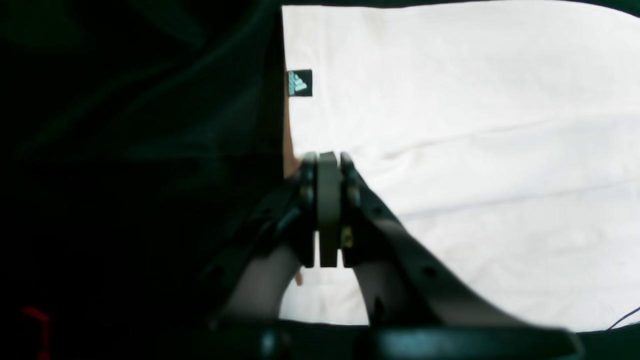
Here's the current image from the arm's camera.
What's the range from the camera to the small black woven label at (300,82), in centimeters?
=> Roughly 19.4 cm from the viewpoint.
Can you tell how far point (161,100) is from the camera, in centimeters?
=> That's 19.3 cm.
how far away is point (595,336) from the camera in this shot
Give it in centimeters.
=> 18.7 cm or so.
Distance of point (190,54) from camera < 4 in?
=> No.
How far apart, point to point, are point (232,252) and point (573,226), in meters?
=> approx 0.236 m
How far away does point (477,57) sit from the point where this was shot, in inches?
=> Looks like 7.7 in.
